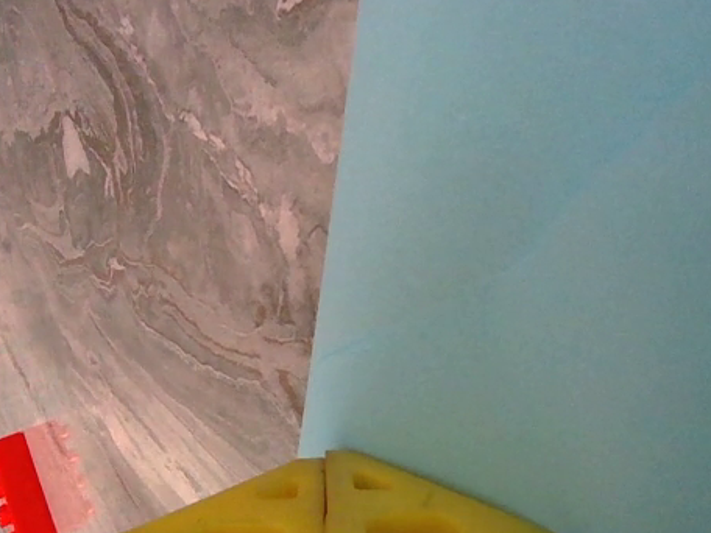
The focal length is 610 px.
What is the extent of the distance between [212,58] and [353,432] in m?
0.07

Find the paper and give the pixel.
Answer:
(569, 239)

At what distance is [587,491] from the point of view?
0.06 metres

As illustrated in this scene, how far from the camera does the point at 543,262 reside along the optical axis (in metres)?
0.06

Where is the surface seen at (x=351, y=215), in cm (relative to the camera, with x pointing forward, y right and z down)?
(8.2, -0.1, -0.7)

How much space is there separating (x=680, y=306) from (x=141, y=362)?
14.2 cm

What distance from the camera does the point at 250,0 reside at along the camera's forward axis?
0.296ft

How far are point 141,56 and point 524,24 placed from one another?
0.09 meters

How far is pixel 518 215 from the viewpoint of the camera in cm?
6.3

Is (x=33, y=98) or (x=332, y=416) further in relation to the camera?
(x=33, y=98)

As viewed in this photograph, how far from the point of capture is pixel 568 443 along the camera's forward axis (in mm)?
64

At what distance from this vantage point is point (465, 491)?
0.08m

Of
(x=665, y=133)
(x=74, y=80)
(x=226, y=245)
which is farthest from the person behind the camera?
(x=74, y=80)

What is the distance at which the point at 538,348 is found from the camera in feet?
0.21

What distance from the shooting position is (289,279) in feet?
0.33

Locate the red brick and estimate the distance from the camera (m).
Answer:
(36, 491), 0.339 m

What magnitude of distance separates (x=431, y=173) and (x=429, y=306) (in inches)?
0.63

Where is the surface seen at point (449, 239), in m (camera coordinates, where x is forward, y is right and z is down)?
(0.070, 0.011, -0.003)

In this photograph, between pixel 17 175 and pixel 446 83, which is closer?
pixel 446 83
